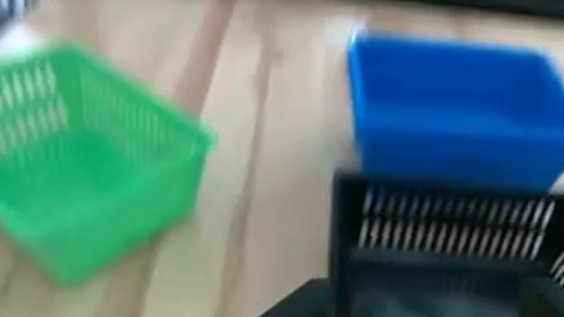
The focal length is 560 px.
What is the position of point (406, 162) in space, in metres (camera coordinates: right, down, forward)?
(0.078, 0.003, 0.341)

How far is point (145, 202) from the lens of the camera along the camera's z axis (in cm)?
30.8

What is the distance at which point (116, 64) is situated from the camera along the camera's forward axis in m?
0.497

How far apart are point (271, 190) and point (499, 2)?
401mm

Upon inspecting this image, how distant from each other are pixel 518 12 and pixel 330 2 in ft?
0.707

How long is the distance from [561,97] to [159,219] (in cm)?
27.1

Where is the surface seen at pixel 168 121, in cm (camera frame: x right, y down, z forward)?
(-6.5, -2.1, 34.6)

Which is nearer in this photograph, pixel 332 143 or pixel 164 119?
pixel 164 119

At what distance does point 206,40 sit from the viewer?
1.764 ft

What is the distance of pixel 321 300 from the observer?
9.0cm

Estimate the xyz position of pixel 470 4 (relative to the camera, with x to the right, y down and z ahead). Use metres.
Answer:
(0.213, -0.174, 0.620)

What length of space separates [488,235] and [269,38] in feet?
1.007

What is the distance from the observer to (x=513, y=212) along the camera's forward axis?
1.024 feet

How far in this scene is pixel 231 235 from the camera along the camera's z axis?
1.129 ft

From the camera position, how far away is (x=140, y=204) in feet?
1.005

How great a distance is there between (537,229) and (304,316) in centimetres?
27.6

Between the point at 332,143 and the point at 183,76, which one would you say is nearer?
the point at 332,143

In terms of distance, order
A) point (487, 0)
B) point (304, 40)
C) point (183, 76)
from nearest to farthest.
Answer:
point (183, 76) → point (304, 40) → point (487, 0)

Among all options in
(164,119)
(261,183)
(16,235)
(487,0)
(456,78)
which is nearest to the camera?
(16,235)

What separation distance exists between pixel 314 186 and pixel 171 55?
208mm

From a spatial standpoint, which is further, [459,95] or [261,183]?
[459,95]

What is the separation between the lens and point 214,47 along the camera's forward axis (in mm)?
529

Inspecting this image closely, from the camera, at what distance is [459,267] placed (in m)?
0.322
